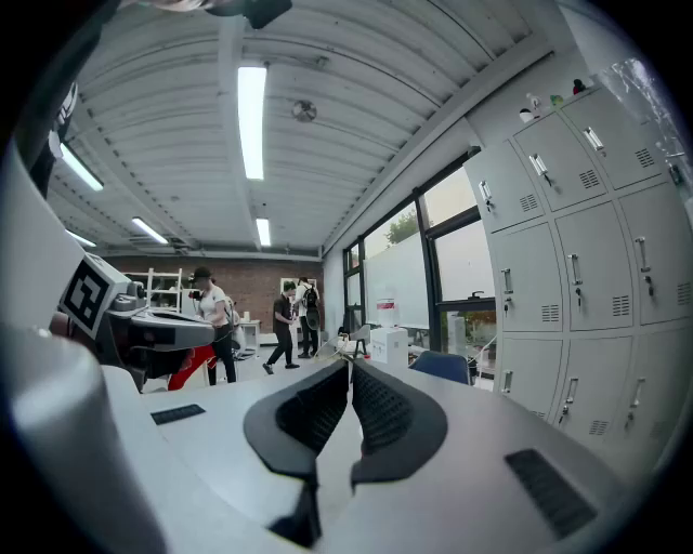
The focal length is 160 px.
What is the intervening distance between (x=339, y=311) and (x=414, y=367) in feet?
10.688

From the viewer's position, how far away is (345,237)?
12.069ft

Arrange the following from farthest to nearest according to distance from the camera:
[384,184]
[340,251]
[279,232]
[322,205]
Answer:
[340,251] → [279,232] → [322,205] → [384,184]

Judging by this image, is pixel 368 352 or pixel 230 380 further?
pixel 368 352

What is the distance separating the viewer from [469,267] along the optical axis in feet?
4.690

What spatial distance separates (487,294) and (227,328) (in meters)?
2.758

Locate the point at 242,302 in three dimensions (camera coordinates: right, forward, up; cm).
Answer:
(-300.2, 403.0, -67.7)

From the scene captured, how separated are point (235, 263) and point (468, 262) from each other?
17.220ft

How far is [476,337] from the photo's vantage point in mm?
1337

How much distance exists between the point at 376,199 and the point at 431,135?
4.148ft

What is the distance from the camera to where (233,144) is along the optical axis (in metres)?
1.216

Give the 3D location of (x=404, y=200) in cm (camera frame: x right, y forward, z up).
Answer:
(82.4, 229.6, 118.3)

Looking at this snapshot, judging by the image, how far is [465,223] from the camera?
1.433 metres

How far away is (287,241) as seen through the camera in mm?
4365

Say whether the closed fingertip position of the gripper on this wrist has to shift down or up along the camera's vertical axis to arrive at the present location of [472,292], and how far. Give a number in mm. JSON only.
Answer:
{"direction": "down", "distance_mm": 91}

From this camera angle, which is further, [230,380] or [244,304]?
[244,304]

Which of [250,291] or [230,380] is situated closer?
[230,380]

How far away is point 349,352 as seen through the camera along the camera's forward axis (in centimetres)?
231.4

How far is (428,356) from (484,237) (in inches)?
48.21

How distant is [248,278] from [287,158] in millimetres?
3570

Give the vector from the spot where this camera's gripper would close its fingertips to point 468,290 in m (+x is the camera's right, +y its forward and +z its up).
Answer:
(1.193, 1.332, -0.073)

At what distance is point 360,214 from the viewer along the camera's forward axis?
2.891 m

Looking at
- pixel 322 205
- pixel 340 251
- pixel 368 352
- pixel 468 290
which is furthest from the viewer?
pixel 340 251

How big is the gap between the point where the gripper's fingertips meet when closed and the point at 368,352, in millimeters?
2630

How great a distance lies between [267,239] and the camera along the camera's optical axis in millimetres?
3293

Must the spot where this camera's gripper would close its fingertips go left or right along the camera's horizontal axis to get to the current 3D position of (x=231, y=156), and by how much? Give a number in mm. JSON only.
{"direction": "left", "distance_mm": 1346}

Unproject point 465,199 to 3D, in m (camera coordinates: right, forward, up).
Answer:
(1.227, 1.443, 0.841)
